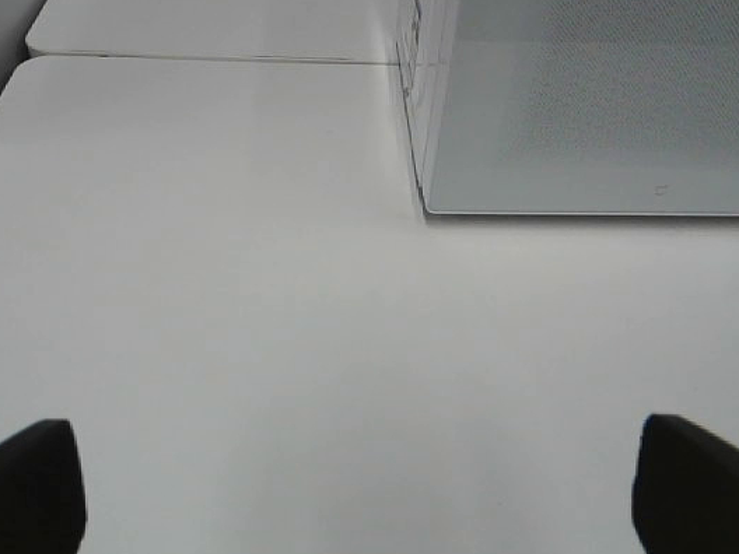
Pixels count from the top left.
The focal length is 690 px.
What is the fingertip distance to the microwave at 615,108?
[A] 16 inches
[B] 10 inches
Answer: [A]
